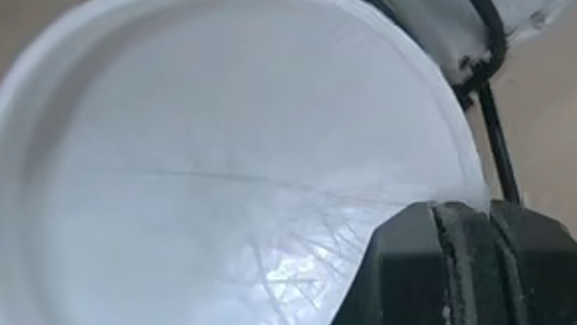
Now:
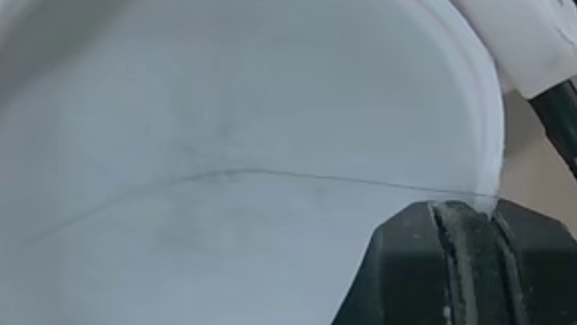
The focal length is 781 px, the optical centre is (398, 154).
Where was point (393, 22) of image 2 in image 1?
moved
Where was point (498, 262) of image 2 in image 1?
on the gripper
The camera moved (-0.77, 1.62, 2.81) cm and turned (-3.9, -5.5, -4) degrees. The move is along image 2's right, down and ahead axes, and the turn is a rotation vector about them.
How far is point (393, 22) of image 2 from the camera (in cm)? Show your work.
In image 1: it moved, so can't triangulate
Estimated depth ≈ 10.0 cm
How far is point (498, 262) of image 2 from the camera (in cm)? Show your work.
In image 1: it moves with the camera, so can't triangulate
Estimated depth ≈ 7.4 cm
